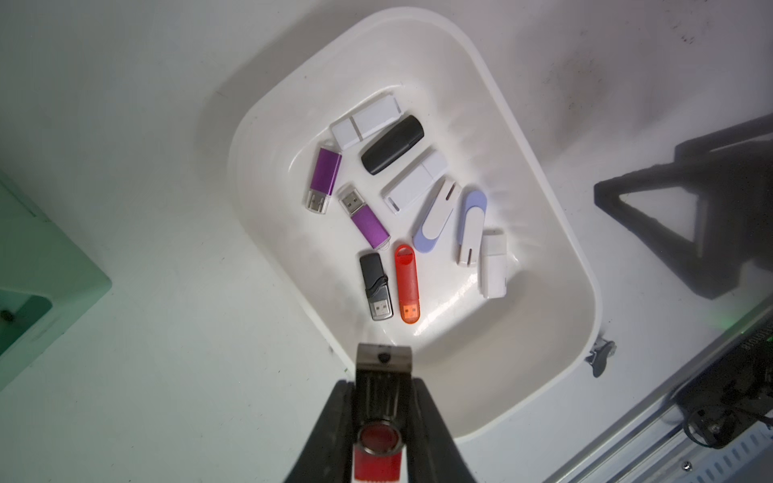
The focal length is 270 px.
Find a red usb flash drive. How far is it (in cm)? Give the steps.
Location: (404, 254)
Edge pixels: (403, 244), (411, 323)
Span in pixels = sqrt((411 - 403)**2 + (323 - 244)**2) = 79 px
Actual span ~ 6.5 cm
Depth = focal length * actual span / span in pixels = 270 * 6.5 / 79 = 22.2 cm
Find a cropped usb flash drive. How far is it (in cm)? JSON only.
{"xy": [425, 238], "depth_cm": 22.5}
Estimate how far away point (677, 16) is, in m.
0.215
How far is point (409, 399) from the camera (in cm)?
8.1
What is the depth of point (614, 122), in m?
0.225
